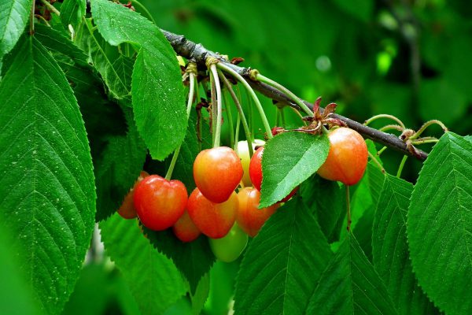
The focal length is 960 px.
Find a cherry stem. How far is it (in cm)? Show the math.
Position in the image: (188, 113)
Endpoints: (168, 179), (194, 74)
Size in pixels = sqrt((194 - 168)^2 + (179 - 74)^2) = 108 px
Actual size ≈ 4.4 cm
Distance from the camera = focal length * actual size / size in pixels = 960 * 4.4 / 108 = 39.1 cm
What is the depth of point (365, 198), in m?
0.468
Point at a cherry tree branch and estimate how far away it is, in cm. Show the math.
Position in the image: (279, 96)
Endpoints: (161, 30), (425, 157)
Size in pixels = sqrt((425 - 161)^2 + (157 - 30)^2) = 293 px
Actual size ≈ 12.9 cm
Distance from the camera = focal length * actual size / size in pixels = 960 * 12.9 / 293 = 42.3 cm
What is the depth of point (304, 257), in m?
0.386
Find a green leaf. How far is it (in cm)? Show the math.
Position in the image: (118, 169)
Endpoints: (99, 220), (130, 110)
Size in pixels = sqrt((130 - 99)^2 + (220 - 110)^2) = 114 px
Actual size ≈ 4.6 cm
Distance from the camera = focal length * actual size / size in pixels = 960 * 4.6 / 114 = 38.7 cm
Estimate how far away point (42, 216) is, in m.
0.323
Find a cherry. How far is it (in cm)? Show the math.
Position in the image: (344, 157)
Endpoints: (341, 181), (350, 129)
Size in pixels = sqrt((350 - 341)^2 + (181 - 129)^2) = 53 px
Actual size ≈ 2.0 cm
Distance from the camera = focal length * actual size / size in pixels = 960 * 2.0 / 53 = 36.2 cm
